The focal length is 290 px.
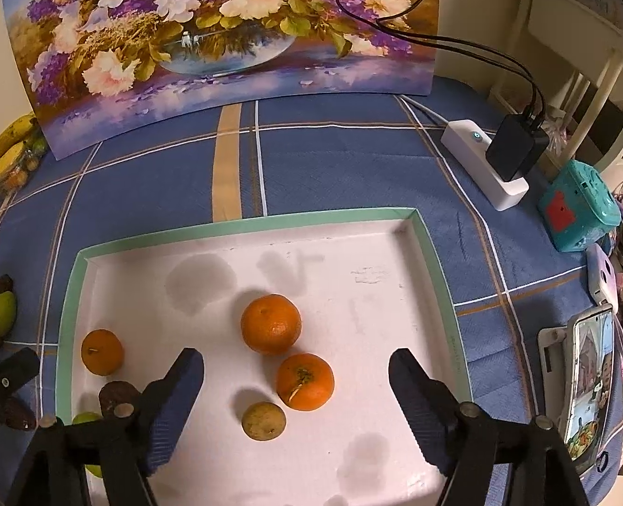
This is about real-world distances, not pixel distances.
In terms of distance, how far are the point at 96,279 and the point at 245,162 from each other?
17.9 centimetres

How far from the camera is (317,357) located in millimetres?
160

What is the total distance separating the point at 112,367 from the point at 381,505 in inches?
8.31

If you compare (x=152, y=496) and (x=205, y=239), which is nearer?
(x=152, y=496)

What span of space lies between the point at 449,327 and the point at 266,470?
15.3cm

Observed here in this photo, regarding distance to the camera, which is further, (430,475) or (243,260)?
(243,260)

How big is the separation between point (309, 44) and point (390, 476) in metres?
0.431

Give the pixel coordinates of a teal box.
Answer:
(577, 209)

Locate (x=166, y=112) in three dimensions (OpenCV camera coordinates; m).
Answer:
(-0.187, -0.191, 0.313)

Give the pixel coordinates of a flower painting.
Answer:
(220, 30)

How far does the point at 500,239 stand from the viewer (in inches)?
9.10

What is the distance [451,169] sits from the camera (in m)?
0.277

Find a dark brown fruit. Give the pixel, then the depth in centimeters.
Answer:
(117, 395), 13.5 centimeters

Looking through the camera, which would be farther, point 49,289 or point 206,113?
point 206,113

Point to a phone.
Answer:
[586,375]

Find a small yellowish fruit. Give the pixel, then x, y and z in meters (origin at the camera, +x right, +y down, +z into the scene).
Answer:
(263,420), at (-0.026, 0.095, 0.141)

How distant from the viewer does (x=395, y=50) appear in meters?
0.296

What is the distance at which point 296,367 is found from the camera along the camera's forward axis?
6.00 inches

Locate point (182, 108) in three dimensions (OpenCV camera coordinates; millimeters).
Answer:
(-165, -194, 315)

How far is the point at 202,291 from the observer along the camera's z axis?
203 mm

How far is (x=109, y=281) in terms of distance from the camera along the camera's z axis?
20.3 centimetres

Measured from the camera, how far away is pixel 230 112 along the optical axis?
12.56 inches
